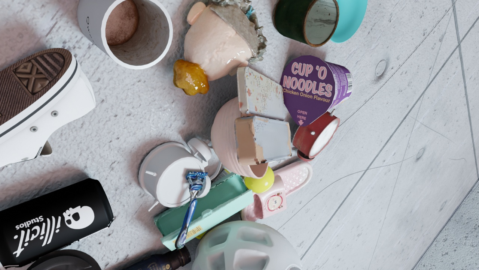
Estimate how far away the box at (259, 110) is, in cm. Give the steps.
Edges: (248, 67), (258, 164)
True span across the view ≈ 16.9 cm
Apparent span = sqrt((258 - 248)^2 + (164 - 67)^2) = 98 px
Focal length ≈ 340 px
Distance = focal length * true span / apparent span = 340 * 16.9 / 98 = 58.6 cm
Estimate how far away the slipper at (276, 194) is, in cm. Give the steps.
Edges: (304, 161), (252, 221)
True span across the view ≈ 18.7 cm
Apparent span = sqrt((304 - 252)^2 + (221 - 161)^2) = 79 px
Distance = focal length * true span / apparent span = 340 * 18.7 / 79 = 80.5 cm
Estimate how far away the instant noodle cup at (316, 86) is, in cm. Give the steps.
Edges: (288, 111), (348, 70)
True span across the view ≈ 14.8 cm
Apparent span = sqrt((348 - 288)^2 + (111 - 70)^2) = 73 px
Distance = focal length * true span / apparent span = 340 * 14.8 / 73 = 68.9 cm
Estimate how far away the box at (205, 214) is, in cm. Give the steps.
Edges: (161, 242), (251, 190)
True span across the view ≈ 19.4 cm
Apparent span = sqrt((251 - 161)^2 + (242 - 190)^2) = 104 px
Distance = focal length * true span / apparent span = 340 * 19.4 / 104 = 63.4 cm
